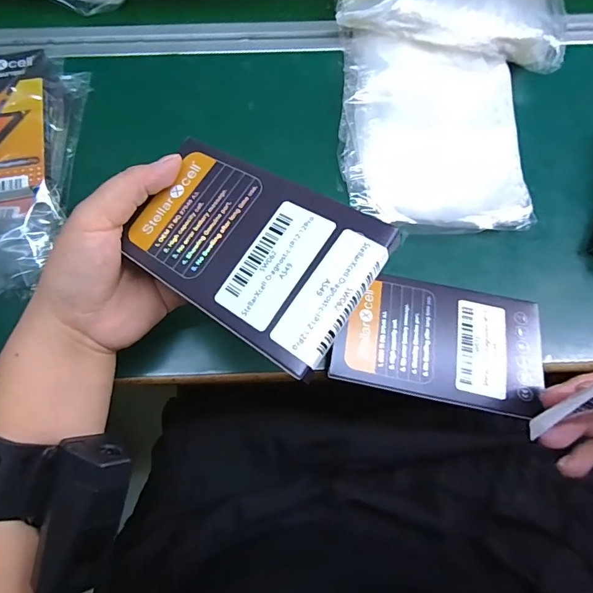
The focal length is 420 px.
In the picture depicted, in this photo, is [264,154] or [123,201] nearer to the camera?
[123,201]

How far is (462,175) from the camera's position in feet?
1.121

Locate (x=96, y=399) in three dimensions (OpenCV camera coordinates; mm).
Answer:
(-112, 57, 226)

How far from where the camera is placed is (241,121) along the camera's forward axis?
357 mm

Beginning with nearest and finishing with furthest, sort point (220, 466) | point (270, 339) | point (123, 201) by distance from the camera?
1. point (270, 339)
2. point (123, 201)
3. point (220, 466)

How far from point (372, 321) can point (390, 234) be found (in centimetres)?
11.2

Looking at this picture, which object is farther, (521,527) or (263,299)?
(521,527)

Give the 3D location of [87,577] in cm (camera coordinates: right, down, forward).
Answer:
(-9.9, 13.1, 19.8)

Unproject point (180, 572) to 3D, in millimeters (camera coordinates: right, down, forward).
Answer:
(-85, 196, 310)

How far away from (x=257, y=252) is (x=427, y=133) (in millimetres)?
229

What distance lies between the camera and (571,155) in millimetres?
385

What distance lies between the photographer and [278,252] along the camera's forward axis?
0.641ft

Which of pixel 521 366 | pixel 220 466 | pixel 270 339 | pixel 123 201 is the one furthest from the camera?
pixel 220 466

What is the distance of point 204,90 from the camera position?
0.363 metres

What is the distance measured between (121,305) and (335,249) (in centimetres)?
12.0

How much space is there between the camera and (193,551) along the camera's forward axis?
32.3cm

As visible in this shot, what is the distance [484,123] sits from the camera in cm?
35.7

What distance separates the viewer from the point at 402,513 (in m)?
0.358

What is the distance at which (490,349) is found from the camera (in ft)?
0.968

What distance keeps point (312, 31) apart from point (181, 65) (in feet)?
0.430

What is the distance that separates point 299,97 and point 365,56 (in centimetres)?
7.0

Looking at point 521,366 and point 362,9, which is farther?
point 362,9

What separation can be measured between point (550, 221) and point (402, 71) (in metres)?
0.173
